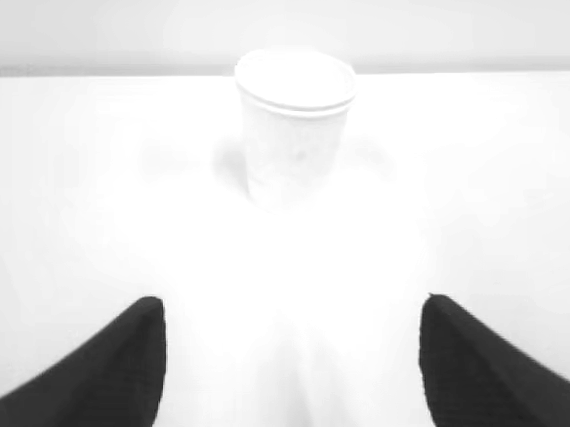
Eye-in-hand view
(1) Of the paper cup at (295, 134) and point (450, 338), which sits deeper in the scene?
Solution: paper cup at (295, 134)
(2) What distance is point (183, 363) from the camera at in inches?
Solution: 9.1
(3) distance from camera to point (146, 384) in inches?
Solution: 4.2
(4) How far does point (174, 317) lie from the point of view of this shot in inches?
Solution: 9.9
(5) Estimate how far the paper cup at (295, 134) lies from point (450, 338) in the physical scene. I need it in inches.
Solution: 7.3
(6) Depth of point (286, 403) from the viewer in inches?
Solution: 8.6
